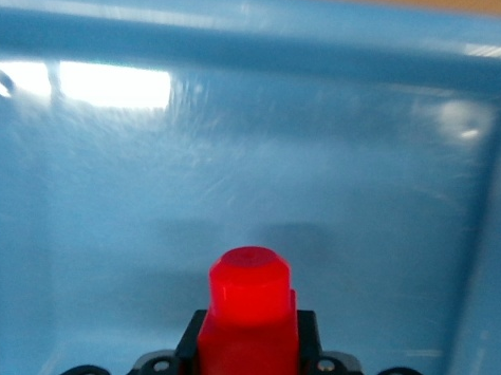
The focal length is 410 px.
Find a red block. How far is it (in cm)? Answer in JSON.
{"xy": [248, 343], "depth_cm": 12.4}
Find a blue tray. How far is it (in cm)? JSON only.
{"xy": [135, 128], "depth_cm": 16.7}
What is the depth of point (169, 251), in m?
0.182
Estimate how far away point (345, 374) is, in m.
0.114
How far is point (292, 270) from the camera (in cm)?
18.8
